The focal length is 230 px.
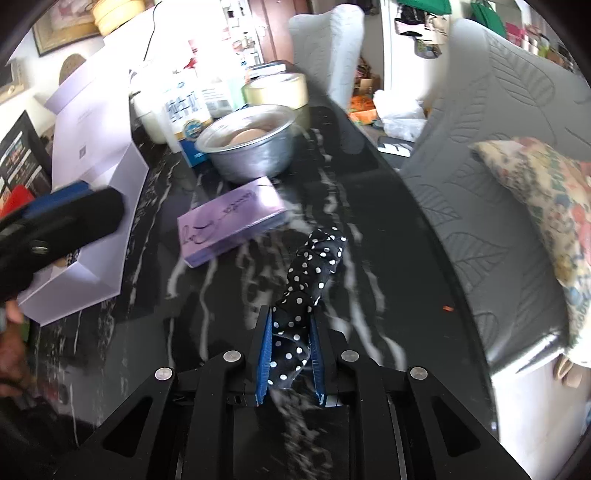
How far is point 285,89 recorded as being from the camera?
0.928ft

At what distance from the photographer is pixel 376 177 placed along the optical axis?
0.198m

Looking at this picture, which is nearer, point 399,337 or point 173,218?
point 399,337

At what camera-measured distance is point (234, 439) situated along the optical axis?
10.0 cm

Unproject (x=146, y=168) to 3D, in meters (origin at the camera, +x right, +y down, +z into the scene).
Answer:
(-0.226, -0.132, 0.288)

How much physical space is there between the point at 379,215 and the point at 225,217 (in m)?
0.124

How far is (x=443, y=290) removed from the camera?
0.130 m

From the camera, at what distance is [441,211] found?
28.5 cm

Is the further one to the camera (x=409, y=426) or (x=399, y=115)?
(x=399, y=115)

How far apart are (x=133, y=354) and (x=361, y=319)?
0.176 meters

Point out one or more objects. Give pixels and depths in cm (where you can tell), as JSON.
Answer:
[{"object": "large lavender open box", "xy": [92, 177]}, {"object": "black polka-dot scrunchie", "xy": [314, 269], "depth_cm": 12.5}]

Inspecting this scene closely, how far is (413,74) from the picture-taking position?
3.977 ft

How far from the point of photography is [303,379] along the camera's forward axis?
0.386 feet

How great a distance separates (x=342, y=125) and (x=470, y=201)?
0.673 feet

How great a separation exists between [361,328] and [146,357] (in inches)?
6.25

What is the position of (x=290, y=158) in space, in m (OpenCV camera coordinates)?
(0.000, -0.093, 0.213)

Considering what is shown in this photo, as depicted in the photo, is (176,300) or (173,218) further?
(173,218)

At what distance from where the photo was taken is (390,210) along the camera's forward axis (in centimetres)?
17.4
